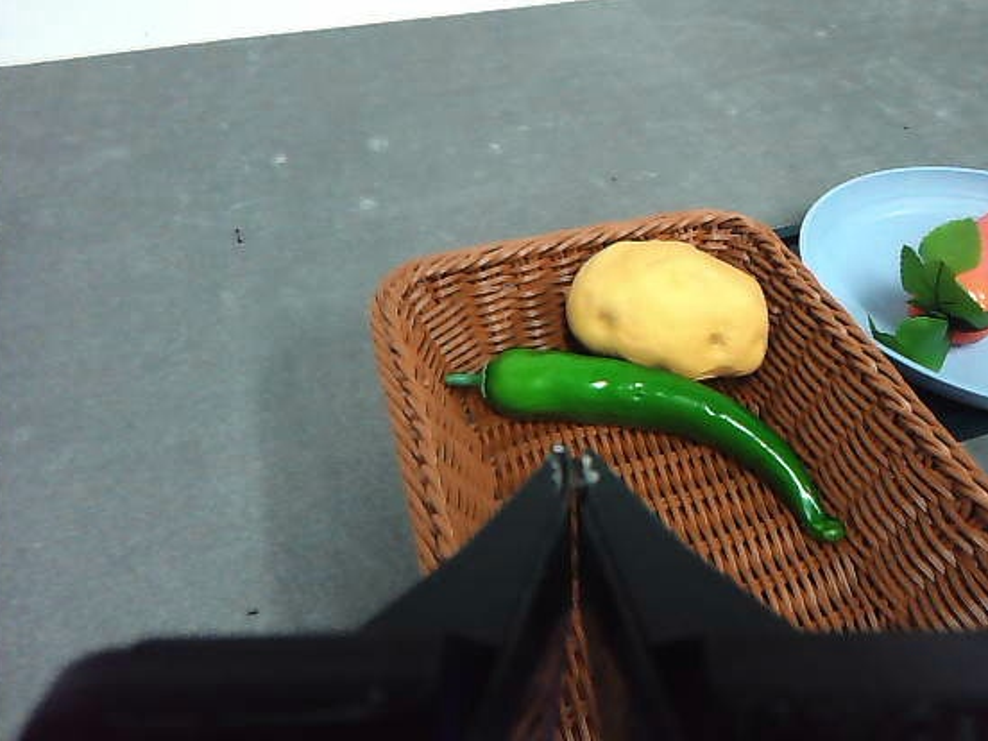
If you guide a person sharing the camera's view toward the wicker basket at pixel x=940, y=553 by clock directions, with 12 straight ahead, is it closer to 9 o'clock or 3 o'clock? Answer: 3 o'clock
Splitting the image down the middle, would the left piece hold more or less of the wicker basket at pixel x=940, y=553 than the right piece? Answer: less
